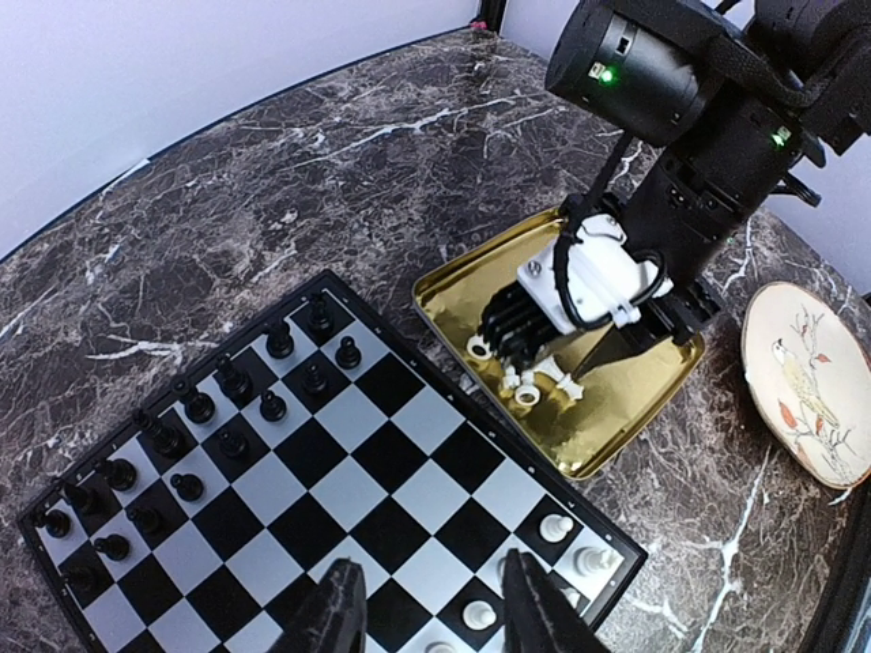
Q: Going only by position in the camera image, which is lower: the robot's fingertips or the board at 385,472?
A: The robot's fingertips
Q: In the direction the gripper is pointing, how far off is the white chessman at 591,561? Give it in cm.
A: Around 9 centimeters
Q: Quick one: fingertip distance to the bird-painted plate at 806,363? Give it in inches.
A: Around 17 inches
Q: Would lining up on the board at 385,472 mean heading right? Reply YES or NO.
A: NO
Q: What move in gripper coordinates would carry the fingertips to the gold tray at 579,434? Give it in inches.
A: Right by 4 inches, down by 4 inches and forward by 7 inches
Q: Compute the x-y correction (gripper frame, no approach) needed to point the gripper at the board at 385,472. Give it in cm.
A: Left by 2 centimeters and down by 9 centimeters
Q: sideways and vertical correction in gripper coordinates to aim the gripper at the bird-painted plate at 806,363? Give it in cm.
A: Right by 35 centimeters and down by 8 centimeters
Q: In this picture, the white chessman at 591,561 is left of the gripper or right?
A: Right
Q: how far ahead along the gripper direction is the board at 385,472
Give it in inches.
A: Around 5 inches
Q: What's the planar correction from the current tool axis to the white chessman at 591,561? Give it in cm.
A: Right by 9 centimeters and down by 12 centimeters
